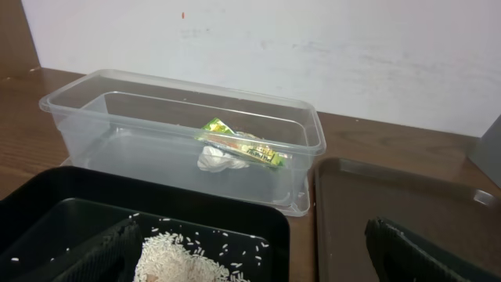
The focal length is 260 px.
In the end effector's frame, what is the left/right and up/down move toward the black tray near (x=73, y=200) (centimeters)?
left by 20.7 cm, then down by 11.8 cm
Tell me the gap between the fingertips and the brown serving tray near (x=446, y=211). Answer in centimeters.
39.9 cm
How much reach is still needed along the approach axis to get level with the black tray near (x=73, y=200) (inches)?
6.3 in
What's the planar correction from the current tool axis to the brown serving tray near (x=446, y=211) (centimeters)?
right by 28.3 cm, then down by 18.1 cm
